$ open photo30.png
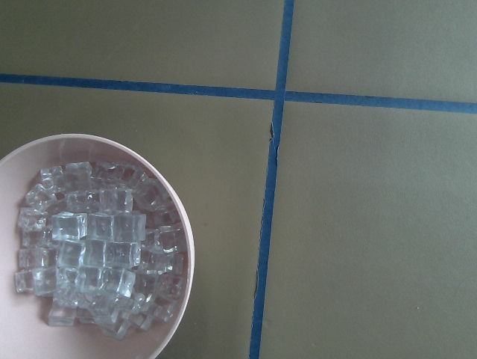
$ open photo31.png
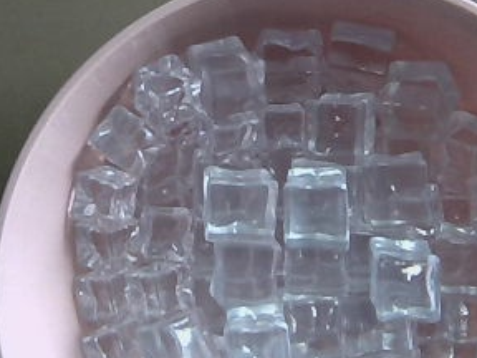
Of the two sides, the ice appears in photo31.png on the right.
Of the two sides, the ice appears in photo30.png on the left.
